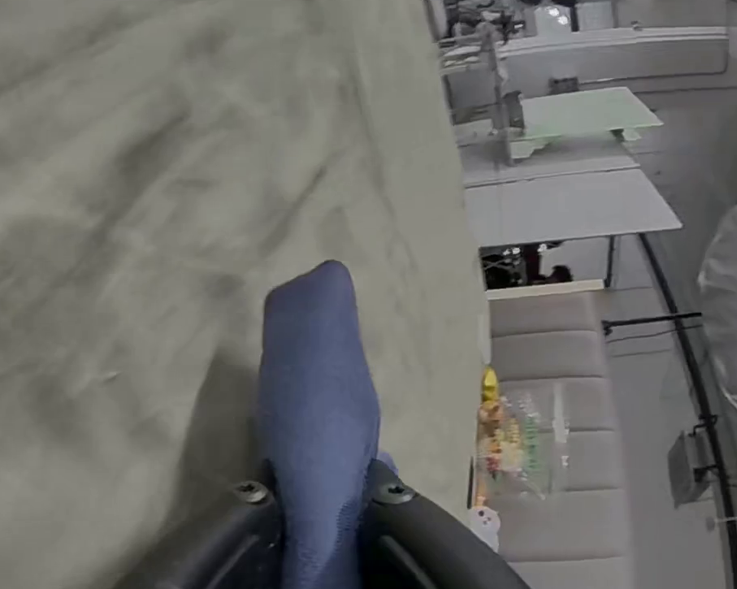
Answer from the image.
the point at x=573, y=108 vs the point at x=511, y=3 nearer	point at x=511, y=3
est. distance the point at x=414, y=416 to the point at x=573, y=108 (meters)	4.49
distance the point at x=713, y=287 to the point at x=123, y=84 (meters)	1.71
the point at x=487, y=18–the point at x=652, y=464 distance (meters)	6.35
farther from lens, the point at x=652, y=464 or the point at x=414, y=416	point at x=652, y=464
measured depth of the point at x=487, y=18 (meters)	3.58
camera-to-point at x=123, y=84 distance (meters)	0.09
